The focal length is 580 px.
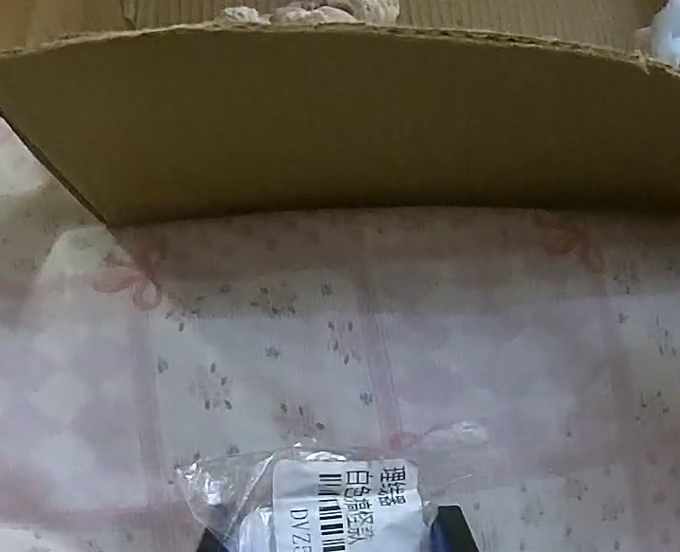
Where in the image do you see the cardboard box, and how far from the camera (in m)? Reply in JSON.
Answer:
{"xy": [438, 149], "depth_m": 0.134}

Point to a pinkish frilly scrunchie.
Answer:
[332,3]

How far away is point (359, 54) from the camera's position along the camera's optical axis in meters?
0.10

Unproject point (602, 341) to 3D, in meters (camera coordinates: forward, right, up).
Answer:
(0.156, 0.076, -0.017)

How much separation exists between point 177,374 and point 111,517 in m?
0.04

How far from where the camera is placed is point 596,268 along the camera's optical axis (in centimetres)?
16.6

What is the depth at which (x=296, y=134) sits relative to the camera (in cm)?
12.4

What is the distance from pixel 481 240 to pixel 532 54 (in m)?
0.08

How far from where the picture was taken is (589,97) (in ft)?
0.35

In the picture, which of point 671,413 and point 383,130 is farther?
point 671,413

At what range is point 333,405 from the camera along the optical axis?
14.3 centimetres

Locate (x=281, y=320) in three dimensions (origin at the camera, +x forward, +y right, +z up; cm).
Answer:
(15.2, -1.5, -1.2)

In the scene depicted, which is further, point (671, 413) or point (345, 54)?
point (671, 413)

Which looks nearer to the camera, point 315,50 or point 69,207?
point 315,50

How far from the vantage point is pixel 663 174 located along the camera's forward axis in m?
0.15

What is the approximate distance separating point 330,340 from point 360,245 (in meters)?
0.03

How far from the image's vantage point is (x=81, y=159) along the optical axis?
0.405 ft

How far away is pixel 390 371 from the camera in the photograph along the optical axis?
148 mm

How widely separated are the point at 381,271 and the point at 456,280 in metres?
0.02
